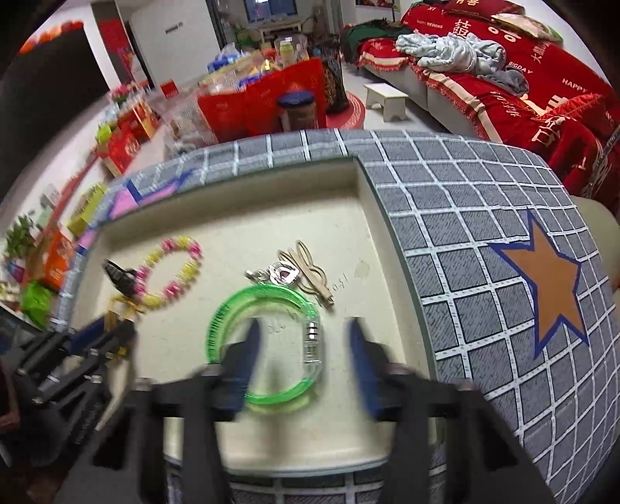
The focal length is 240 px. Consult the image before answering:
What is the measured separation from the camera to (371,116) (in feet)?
4.336

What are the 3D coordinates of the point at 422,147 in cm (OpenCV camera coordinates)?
(14.3, -14.1, 23.4)

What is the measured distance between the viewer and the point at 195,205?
20.1cm

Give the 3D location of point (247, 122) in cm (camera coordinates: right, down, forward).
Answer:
(-13.8, -35.1, 50.0)

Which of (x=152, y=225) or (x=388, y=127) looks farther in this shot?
(x=388, y=127)

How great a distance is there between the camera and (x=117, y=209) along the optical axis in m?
0.266

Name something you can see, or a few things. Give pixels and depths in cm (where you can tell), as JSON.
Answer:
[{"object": "green bangle", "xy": [216, 330]}, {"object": "silver charm", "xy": [280, 273], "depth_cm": 16.8}]

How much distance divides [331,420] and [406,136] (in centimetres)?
30.1

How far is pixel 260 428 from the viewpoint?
119 millimetres

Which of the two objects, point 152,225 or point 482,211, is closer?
point 482,211

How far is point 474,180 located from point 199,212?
290 mm

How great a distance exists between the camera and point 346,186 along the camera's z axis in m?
0.199

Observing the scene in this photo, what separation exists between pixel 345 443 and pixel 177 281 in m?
0.166

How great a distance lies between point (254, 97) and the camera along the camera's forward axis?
448 millimetres

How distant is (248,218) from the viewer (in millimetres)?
204

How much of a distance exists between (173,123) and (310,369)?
725mm

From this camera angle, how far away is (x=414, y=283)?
0.393 ft

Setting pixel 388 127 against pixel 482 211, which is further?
pixel 388 127
